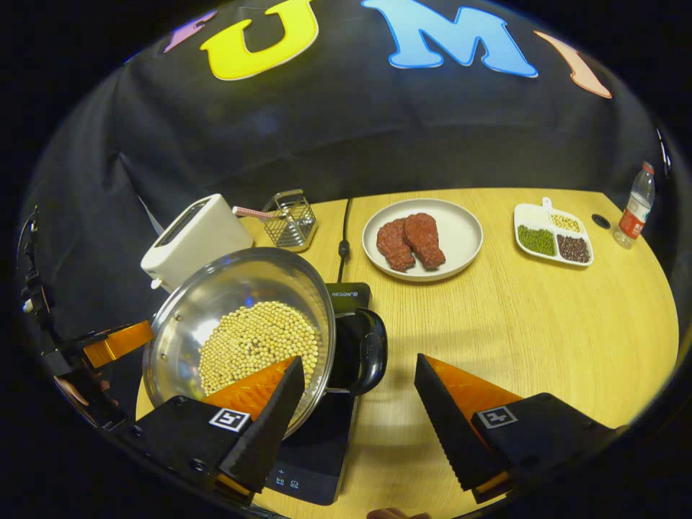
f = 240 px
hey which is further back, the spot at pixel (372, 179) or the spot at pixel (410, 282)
spot at pixel (372, 179)
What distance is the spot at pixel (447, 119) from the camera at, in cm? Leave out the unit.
38.2
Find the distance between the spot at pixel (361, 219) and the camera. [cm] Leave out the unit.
49.3
